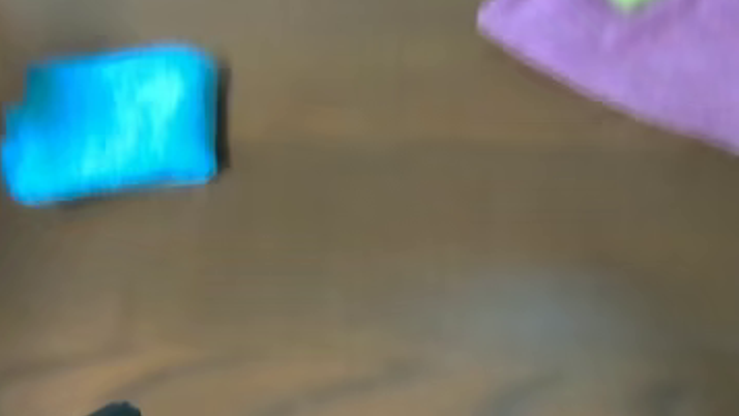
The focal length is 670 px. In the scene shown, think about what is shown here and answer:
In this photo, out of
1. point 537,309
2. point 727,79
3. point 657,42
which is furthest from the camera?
point 657,42

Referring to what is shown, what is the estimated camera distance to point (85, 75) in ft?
1.847

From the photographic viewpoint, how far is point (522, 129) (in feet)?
1.668

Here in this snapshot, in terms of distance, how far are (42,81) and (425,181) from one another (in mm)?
313

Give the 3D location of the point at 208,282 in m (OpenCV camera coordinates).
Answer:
(-0.109, 0.052, 0.485)

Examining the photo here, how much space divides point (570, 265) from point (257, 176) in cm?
24.6

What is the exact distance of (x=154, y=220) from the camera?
0.525 m

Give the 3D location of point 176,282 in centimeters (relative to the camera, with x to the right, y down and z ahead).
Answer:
(-13.1, 5.2, 49.0)

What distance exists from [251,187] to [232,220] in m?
0.031

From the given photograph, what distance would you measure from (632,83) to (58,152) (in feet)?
1.425

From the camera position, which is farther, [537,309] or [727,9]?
[727,9]

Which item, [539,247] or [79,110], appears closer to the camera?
[539,247]

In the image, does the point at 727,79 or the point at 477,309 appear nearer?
the point at 477,309

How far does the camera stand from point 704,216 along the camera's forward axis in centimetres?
43.6

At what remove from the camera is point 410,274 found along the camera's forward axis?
1.498 ft

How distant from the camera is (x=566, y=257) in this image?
1.444 ft

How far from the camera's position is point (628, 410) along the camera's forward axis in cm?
37.6

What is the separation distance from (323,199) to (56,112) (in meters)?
0.216

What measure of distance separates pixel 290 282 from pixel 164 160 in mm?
139

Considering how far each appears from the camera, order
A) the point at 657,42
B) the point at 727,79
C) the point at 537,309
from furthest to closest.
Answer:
the point at 657,42
the point at 727,79
the point at 537,309

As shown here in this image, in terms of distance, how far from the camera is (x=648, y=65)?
511 mm

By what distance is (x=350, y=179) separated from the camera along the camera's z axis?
0.513m

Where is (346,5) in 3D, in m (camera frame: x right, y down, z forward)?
(-0.019, -0.188, 0.629)
